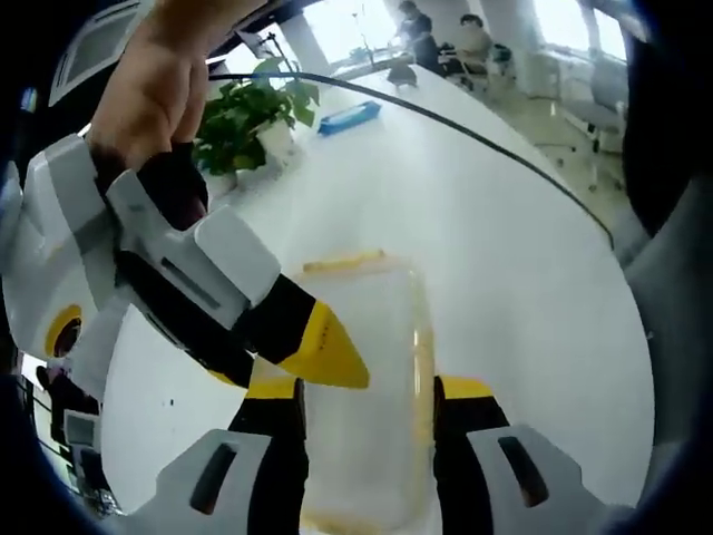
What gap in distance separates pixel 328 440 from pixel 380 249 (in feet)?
0.655

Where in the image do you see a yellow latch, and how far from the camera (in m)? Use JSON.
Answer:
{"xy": [345, 263], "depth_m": 0.264}

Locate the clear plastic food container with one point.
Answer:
[373,429]

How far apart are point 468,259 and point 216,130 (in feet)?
1.732

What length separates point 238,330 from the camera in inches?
2.84

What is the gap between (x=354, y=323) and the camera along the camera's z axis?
21.6 cm

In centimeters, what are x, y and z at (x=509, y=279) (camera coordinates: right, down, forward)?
(13.3, 1.0, 18.6)

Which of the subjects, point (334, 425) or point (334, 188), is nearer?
point (334, 425)

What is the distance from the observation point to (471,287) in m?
0.197

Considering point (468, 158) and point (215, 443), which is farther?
point (468, 158)

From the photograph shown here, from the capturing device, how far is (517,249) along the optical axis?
7.82 inches

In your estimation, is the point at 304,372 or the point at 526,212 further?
the point at 526,212

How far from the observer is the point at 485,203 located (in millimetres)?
246

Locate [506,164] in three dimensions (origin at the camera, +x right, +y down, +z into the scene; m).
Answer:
(0.207, -0.150, 0.273)

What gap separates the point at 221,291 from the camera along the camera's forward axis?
62mm

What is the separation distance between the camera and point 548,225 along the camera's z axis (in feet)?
0.647

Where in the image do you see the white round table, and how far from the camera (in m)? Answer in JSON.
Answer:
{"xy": [501, 256], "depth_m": 0.201}

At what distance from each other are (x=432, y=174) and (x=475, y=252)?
0.151 m

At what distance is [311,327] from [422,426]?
13.2 cm

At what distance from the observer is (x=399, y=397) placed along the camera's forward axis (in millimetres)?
163
